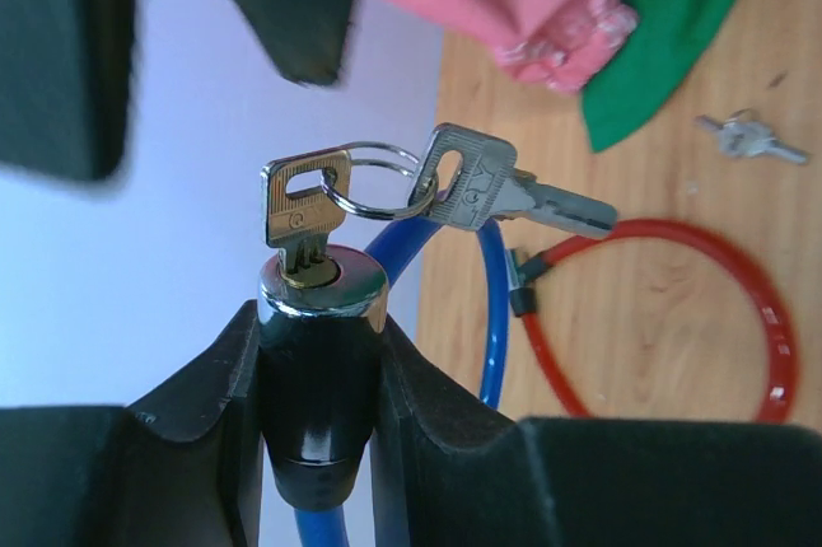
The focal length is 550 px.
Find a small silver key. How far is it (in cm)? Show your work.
Position in the image: (747, 139)
Endpoints: (750, 156), (754, 116)
Apparent size = √((754 - 750)² + (156 - 116)²) = 40 px
Real size ≈ 2.4 cm
Distance from the camera = focal length × real size / apparent size = 550 × 2.4 / 40 = 33.0 cm
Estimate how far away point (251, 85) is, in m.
0.62
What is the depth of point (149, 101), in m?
0.59
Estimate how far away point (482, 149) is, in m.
0.12
